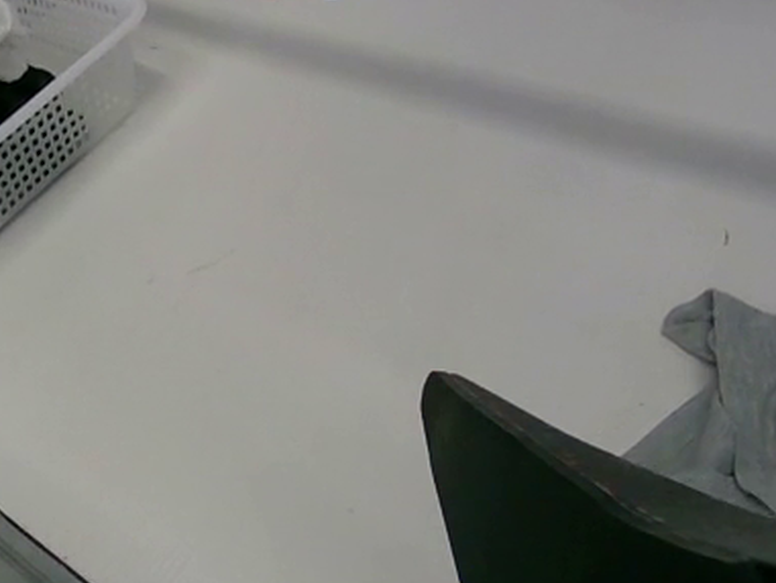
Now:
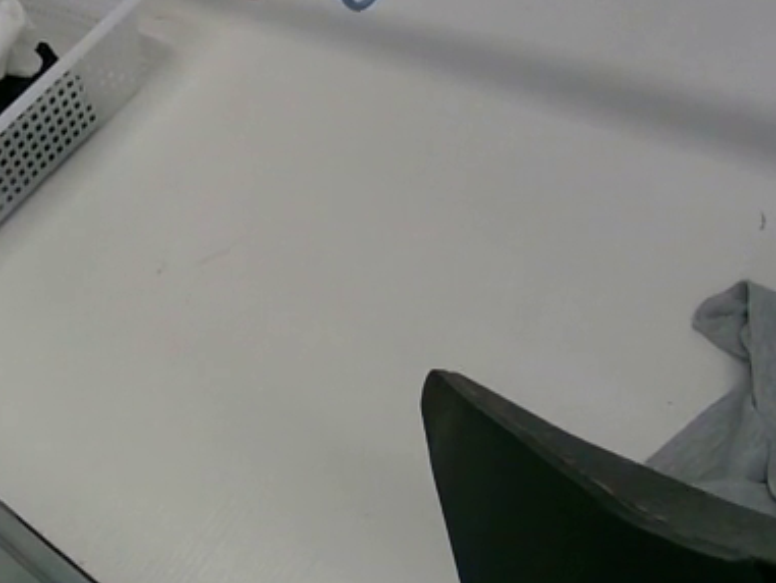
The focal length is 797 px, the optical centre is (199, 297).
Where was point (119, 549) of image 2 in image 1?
[104, 545]
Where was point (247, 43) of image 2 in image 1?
[237, 72]
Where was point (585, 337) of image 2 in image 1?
[560, 343]
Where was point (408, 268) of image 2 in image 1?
[390, 279]
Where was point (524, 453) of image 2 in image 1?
on the gripper
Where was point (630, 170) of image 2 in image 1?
[601, 190]
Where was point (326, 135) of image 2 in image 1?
[313, 156]
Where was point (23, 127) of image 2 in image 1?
[20, 140]
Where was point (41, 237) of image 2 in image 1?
[34, 249]
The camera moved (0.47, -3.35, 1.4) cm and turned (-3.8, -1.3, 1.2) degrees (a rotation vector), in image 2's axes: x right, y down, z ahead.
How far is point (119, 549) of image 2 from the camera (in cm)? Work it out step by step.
In image 1: (104, 545)
Lens distortion: small
Without the rotation = (104, 545) rotated by (3.8, 1.3, -1.2) degrees = (128, 489)
Disparity in y = 489 − 549 = -60 px
Pixels from centre = 489 − 297 = 192 px
Depth = (focal length × move down − pixels from centre × move ahead) ÷ disparity = (797 × (-3.35) − 192 × 1.4) ÷ (-60) = (-2669.95 − 268.8) ÷ (-60) = -2938.75 ÷ (-60) = 49.0 cm
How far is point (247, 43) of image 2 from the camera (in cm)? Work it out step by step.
In image 1: (237, 72)
Lens distortion: small
Without the rotation = (237, 72) rotated by (3.8, 1.3, -1.2) degrees = (251, 12)
Disparity in y = 12 − 43 = -31 px
Pixels from centre = 12 − 297 = -285 px
Depth = (focal length × move down − pixels from centre × move ahead) ÷ disparity = (797 × (-3.35) − (-285) × 1.4) ÷ (-31) = (-2669.95 − (-399)) ÷ (-31) = -2270.95 ÷ (-31) = 73.3 cm
